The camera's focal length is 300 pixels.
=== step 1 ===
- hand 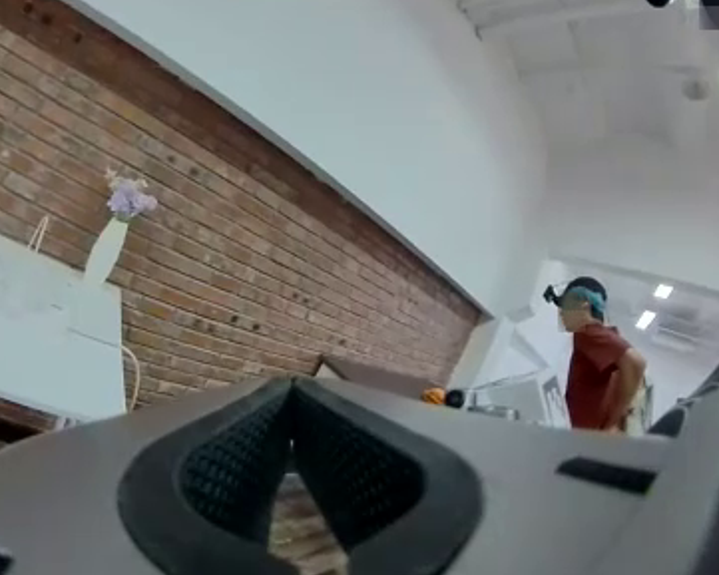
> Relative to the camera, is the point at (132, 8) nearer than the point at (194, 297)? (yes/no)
yes
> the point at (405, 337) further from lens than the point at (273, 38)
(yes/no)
yes
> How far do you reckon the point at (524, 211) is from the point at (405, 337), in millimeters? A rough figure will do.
1563
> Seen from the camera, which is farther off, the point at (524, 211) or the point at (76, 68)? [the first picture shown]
point at (524, 211)
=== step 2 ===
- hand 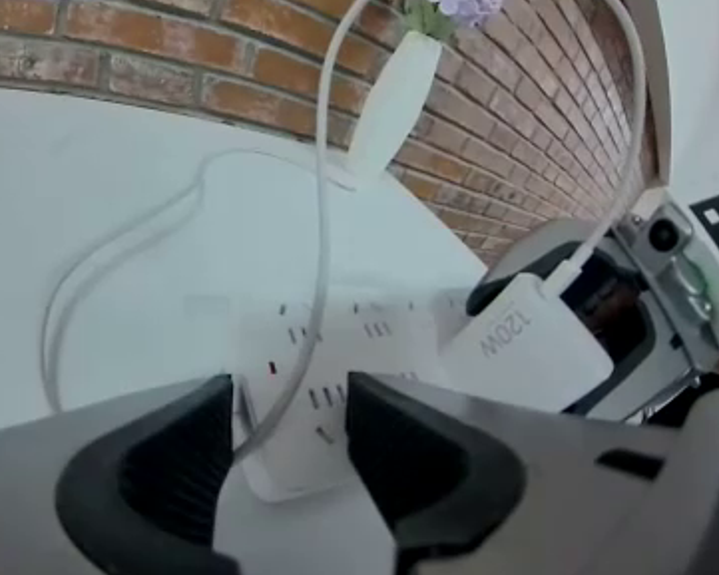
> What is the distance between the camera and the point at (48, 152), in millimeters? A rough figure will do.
157
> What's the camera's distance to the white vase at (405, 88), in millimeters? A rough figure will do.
347
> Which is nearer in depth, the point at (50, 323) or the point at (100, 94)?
point at (50, 323)
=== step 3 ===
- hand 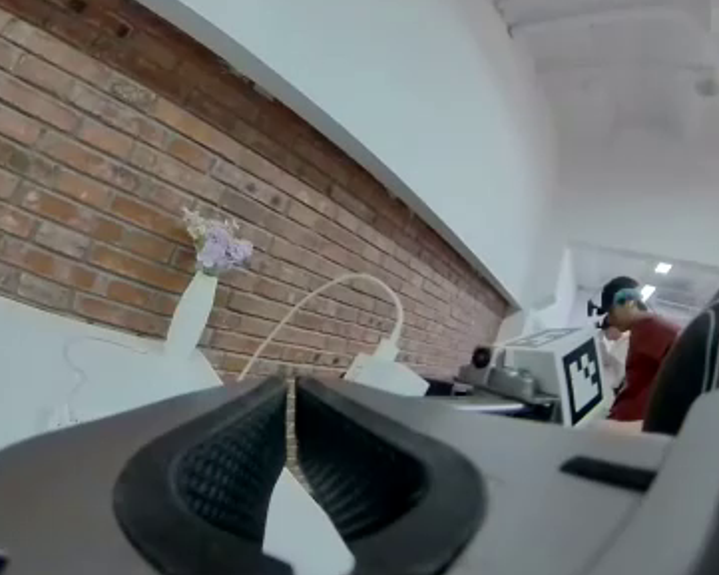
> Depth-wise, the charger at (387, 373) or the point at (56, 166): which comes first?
charger at (387, 373)
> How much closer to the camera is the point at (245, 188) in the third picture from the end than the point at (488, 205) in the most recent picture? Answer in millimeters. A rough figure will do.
551
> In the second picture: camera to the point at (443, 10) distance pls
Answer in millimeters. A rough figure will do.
252
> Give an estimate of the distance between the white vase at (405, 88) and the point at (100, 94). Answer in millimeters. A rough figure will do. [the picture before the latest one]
406
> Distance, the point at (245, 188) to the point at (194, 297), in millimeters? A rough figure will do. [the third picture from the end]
441
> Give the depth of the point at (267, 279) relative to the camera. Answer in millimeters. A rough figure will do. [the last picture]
837
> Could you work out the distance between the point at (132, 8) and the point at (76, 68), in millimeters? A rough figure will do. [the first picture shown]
253
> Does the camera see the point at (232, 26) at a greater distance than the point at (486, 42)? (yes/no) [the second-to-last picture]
no
